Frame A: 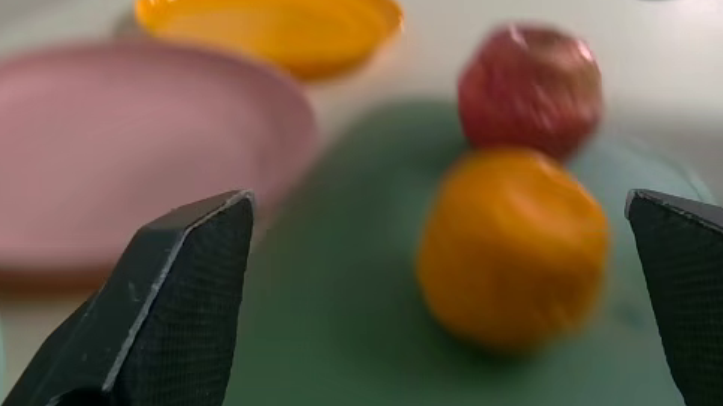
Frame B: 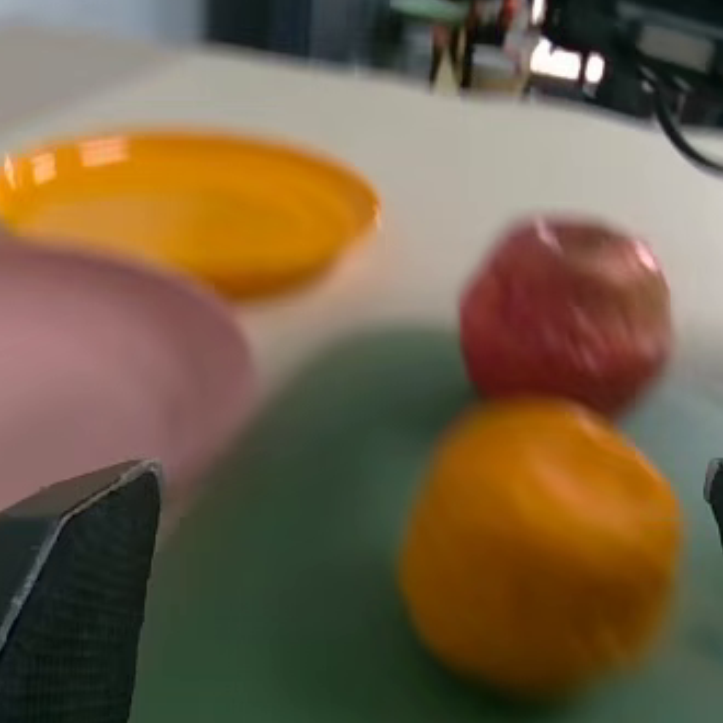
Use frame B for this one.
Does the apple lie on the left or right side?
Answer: Right.
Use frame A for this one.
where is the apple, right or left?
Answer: Right.
